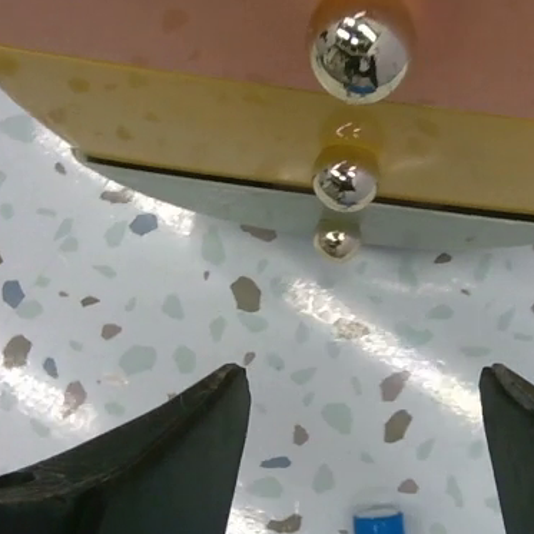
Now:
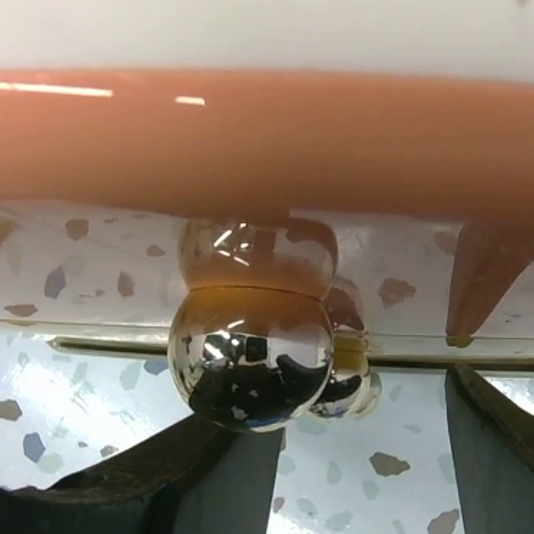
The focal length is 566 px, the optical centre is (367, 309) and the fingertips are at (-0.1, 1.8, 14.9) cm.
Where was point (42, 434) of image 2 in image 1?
[22, 282]
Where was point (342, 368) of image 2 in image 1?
[363, 169]
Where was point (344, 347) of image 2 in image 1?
[366, 148]
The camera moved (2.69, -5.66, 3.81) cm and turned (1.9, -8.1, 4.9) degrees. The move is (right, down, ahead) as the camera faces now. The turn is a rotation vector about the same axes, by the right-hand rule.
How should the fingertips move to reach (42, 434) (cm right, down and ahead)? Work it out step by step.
Match in image 1: (22, 282)
Lens distortion: small
Without the rotation = (22, 282) rotated by (-1.9, 8.1, -4.9) degrees = (123, 326)
Shift in y = 326 − 434 = -108 px
Pixels from centre = 326 − 309 = 17 px
Depth = (focal length × move down − pixels from centre × move ahead) / shift = (566 × (-5.66) − 17 × 3.81) / (-108) = (-3203.56 − 64.77) / (-108) = -3268.33 / (-108) = 30.3 cm
Right of the camera ≈ -17.7 cm
Down from the camera ≈ 6.8 cm
Offset = (right, down, depth) − fingertips = (-17.7, 6.8, 30.3) − (-0.1, 1.8, 14.9) = (-17.6, 5.0, 15.4) cm
Between the fingers? no
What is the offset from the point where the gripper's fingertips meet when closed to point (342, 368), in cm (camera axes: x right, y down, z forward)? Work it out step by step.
Match in image 1: (363, 169)
Lens distortion: small
Without the rotation = (363, 169) rotated by (-1.9, 8.1, -4.9) degrees = (432, 185)
Shift in y = 185 − 368 = -183 px
Pixels from centre = 185 − 309 = -124 px
Depth = (focal length × move down − pixels from centre × move ahead) / shift = (566 × (-5.66) − (-124) × 3.81) / (-183) = (-3203.56 − (-472.44)) / (-183) = -2731.12 / (-183) = 14.9 cm
Right of the camera = (x − centre x) × depth / focal length = (342 − 367) × 14.9 / 566 = -0.7 cm
Down from the camera = (y − centre y) × depth / focal length = (368 − 309) × 14.9 / 566 = 1.6 cm
Offset = (right, down, depth) − fingertips = (-0.7, 1.6, 14.9) − (-0.1, 1.8, 14.9) = (-0.6, -0.2, 0.0) cm
Between the fingers? yes
